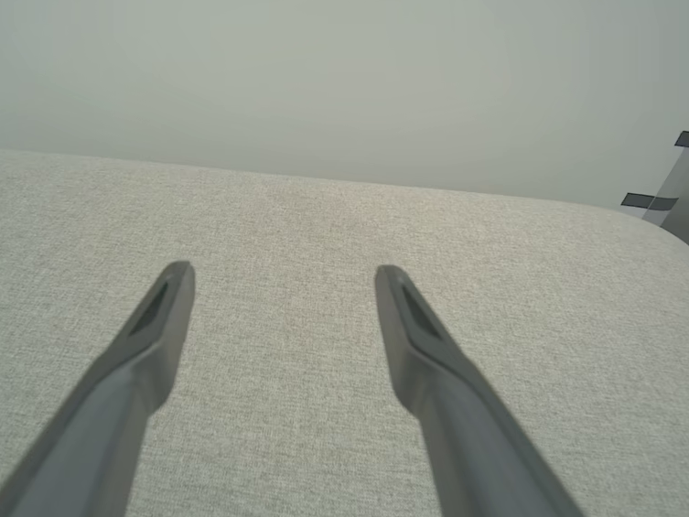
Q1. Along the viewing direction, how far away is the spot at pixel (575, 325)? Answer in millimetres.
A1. 334 millimetres from the camera.

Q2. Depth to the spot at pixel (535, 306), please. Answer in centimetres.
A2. Its depth is about 34.2 centimetres.

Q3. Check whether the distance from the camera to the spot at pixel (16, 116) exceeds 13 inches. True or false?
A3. True.

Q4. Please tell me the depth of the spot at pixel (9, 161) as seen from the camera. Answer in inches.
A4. Roughly 16.2 inches from the viewpoint.

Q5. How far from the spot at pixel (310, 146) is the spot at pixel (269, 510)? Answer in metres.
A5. Roughly 0.521 metres in a straight line.

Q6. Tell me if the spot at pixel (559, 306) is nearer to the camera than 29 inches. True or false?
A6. True.

